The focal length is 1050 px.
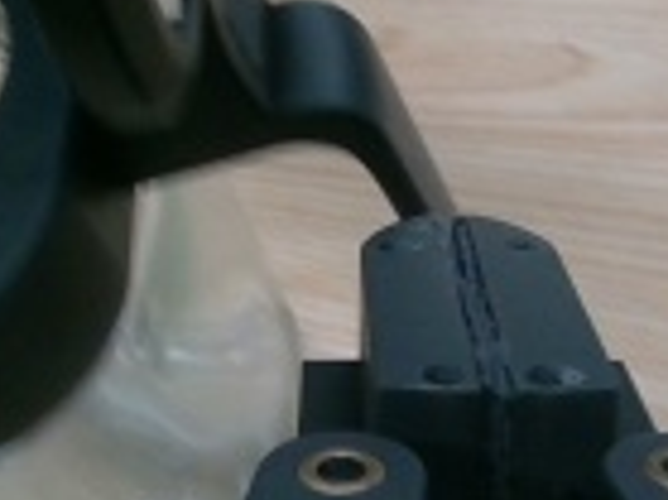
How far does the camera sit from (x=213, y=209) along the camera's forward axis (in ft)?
0.661

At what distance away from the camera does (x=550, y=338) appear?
0.280 feet

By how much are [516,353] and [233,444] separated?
0.090m

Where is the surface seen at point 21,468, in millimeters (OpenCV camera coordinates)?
(-51, 36, 173)

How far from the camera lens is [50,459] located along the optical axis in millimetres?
173

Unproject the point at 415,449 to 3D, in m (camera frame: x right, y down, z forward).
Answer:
(0.006, 0.015, 0.079)

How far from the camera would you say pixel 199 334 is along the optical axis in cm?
18.2

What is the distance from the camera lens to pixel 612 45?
0.663 feet

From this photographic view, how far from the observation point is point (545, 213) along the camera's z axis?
179 millimetres

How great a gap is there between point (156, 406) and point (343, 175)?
56 mm

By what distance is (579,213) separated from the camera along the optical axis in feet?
0.580

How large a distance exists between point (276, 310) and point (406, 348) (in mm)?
98

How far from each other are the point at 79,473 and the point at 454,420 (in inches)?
4.17

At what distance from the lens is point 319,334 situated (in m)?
0.175

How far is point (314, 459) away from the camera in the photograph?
74 mm

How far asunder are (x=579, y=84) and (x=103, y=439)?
0.108 m

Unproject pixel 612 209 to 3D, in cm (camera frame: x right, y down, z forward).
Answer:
(4.7, -0.7, 17.5)
